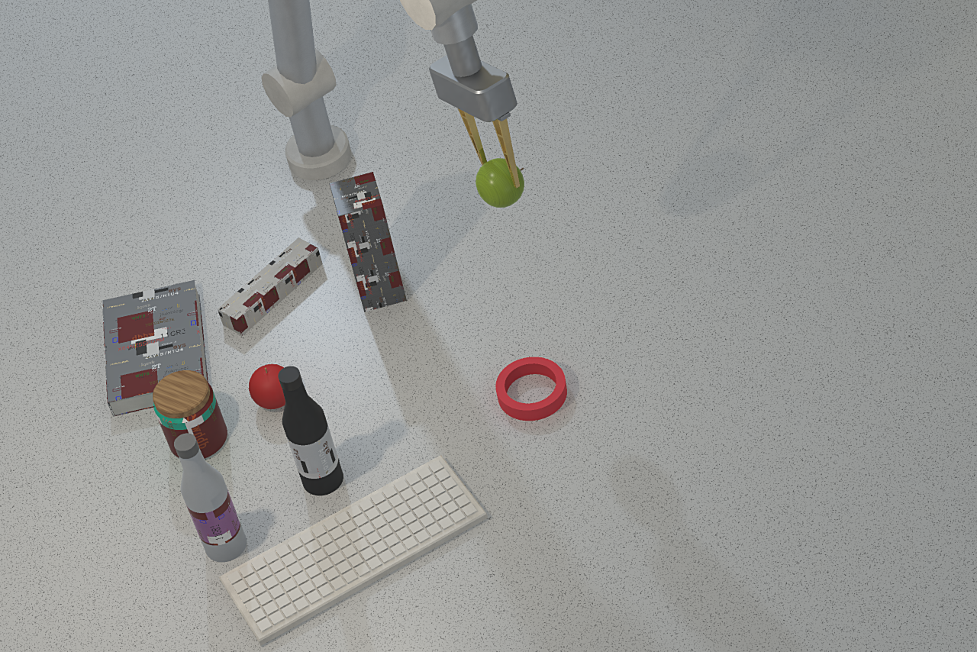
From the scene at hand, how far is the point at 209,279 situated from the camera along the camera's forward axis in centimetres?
317.9

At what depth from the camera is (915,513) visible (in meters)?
2.687

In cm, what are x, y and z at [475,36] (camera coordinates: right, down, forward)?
(-2.3, -50.6, 349.4)

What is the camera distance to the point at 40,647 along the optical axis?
107.86 inches

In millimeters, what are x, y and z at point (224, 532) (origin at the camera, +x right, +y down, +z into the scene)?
(-363, 284, 2750)

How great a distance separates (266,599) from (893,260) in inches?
41.83

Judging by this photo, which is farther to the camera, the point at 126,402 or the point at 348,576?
the point at 126,402

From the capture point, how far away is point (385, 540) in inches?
108.65

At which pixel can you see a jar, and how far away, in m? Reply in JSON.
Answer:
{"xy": [189, 411], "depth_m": 2.848}

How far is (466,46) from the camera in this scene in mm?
2675

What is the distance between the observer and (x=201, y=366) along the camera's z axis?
9.863ft

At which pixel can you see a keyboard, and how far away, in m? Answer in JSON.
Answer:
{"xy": [351, 549], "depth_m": 2.757}

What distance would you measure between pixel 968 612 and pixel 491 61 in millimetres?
1346

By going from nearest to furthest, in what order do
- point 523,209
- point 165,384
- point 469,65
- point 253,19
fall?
point 469,65 → point 165,384 → point 523,209 → point 253,19

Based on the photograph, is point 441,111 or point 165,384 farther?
point 441,111

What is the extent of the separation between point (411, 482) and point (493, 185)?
1.423 ft

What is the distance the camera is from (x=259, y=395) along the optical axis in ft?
9.628

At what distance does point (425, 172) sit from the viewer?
327.6cm

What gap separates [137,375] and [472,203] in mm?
605
